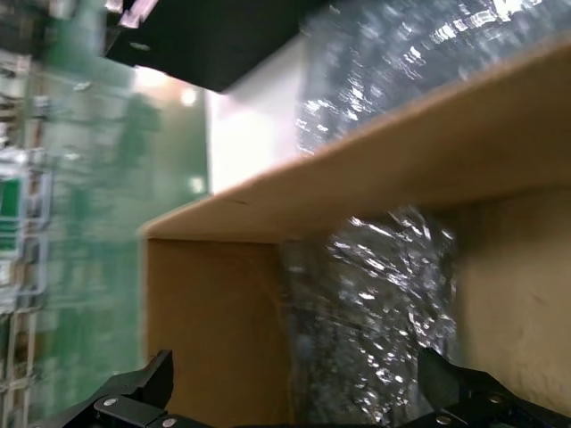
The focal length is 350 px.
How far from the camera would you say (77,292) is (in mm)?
3996

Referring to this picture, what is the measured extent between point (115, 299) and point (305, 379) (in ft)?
10.622

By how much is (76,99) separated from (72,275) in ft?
7.687

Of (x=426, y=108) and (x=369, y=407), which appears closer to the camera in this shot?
(x=426, y=108)

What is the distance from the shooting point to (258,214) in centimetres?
22.7

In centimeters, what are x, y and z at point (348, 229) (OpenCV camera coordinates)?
(5.4, 1.4, 29.2)

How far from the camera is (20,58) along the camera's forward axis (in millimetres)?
5563

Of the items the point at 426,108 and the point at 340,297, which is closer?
the point at 426,108

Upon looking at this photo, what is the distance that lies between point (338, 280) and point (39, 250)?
243.78 inches

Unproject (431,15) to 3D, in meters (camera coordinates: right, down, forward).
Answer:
(0.112, -0.149, 0.262)

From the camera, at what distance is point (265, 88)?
0.431 m

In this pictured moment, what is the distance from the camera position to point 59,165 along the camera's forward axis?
16.343 ft

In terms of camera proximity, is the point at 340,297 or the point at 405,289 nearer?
the point at 405,289

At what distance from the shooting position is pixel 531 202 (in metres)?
0.218

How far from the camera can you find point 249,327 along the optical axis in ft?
1.029

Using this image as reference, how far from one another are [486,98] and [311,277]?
238 millimetres

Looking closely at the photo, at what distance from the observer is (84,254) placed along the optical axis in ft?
12.780
